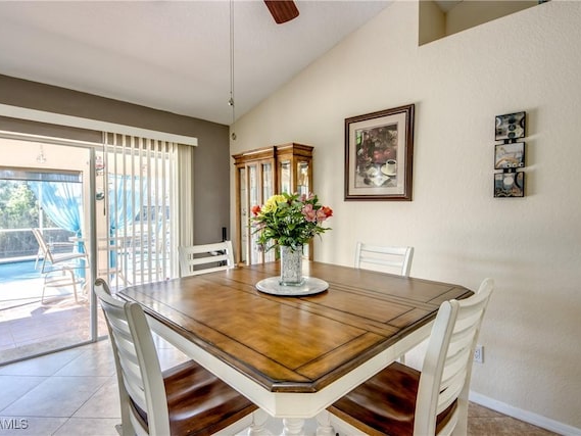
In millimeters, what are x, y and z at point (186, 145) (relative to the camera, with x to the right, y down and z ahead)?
(-1189, -825, 3561)

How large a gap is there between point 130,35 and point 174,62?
17.3 inches

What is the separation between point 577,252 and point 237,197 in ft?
9.43

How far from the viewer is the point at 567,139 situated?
1842mm

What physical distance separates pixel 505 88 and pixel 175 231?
10.5 feet

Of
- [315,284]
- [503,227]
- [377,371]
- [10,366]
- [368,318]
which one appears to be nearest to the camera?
[377,371]

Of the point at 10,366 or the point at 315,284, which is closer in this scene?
the point at 315,284

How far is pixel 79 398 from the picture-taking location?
2.13 metres

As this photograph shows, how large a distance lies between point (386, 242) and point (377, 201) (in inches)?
13.9

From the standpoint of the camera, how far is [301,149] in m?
3.02

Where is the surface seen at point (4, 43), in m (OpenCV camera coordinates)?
(-1.93, -1.18, 2.09)

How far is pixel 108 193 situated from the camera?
9.81 feet

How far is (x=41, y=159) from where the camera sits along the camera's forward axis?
2.72m

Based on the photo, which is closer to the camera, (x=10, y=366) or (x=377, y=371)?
(x=377, y=371)

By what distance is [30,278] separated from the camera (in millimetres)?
2829

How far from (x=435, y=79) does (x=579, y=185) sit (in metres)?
1.14

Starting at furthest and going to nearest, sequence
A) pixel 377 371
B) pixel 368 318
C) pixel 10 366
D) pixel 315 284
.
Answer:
pixel 10 366 → pixel 315 284 → pixel 368 318 → pixel 377 371

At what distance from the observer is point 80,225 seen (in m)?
2.94

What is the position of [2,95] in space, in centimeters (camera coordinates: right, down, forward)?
(-219, -93, 235)

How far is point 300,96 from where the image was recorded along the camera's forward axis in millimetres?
3230

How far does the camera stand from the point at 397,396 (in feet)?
4.25

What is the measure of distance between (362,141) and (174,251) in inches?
91.0

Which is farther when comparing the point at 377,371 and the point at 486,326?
the point at 486,326
